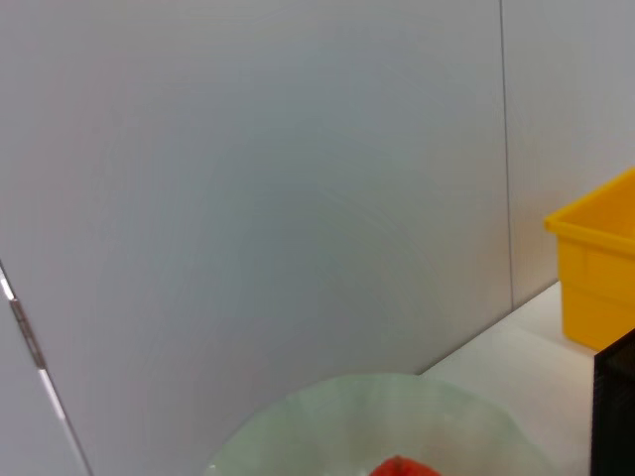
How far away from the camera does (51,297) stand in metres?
0.33

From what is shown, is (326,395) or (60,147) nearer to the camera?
(60,147)

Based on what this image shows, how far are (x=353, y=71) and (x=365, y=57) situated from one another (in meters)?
0.01

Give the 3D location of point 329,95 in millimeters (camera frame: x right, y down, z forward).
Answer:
(13, -96, 400)

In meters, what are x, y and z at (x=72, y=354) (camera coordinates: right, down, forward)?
(-0.134, 0.064, 0.343)

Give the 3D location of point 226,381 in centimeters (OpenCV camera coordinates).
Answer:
(-5.7, 9.6, 41.1)

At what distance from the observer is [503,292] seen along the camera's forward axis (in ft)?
1.89

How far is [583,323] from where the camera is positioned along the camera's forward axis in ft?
1.67

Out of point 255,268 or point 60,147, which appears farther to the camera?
point 255,268

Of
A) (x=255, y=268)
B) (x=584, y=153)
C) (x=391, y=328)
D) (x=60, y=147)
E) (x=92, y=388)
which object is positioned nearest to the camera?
(x=60, y=147)

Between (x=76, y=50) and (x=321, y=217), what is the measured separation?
18.9 centimetres

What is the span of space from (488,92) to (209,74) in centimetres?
25.0

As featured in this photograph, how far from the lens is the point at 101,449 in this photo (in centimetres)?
37.0

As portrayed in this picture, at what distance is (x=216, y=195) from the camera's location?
0.37 m

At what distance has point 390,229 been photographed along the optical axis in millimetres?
465

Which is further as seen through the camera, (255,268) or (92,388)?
(255,268)

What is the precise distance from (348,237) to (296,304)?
63 mm

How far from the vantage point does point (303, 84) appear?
0.39 metres

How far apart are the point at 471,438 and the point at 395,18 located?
0.29m

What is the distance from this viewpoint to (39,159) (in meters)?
0.31

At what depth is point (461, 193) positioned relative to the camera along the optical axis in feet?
1.65

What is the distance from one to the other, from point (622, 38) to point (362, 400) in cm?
43.5

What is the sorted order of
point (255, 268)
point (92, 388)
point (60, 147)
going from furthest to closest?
point (255, 268), point (92, 388), point (60, 147)
